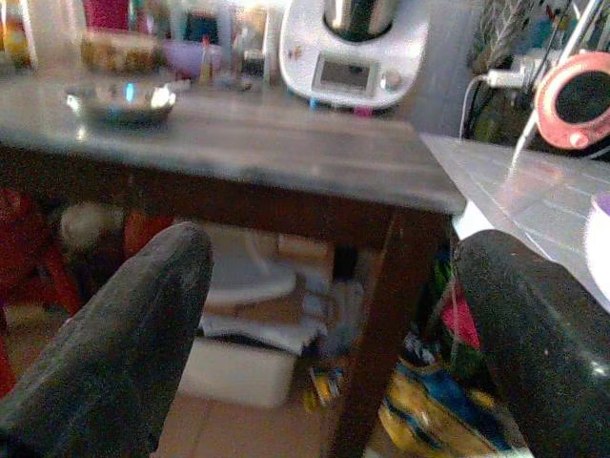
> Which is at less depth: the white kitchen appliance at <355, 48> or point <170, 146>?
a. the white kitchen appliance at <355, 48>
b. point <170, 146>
b. point <170, 146>
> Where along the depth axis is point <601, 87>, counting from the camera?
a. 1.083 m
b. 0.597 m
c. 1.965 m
b. 0.597 m
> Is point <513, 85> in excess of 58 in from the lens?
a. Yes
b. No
b. No
